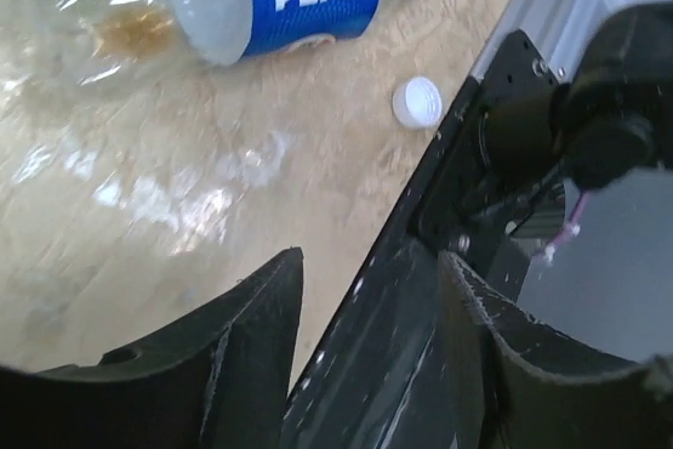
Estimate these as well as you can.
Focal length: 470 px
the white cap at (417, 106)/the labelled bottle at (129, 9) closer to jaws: labelled bottle
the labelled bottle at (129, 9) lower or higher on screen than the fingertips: higher
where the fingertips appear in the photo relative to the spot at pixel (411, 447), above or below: above
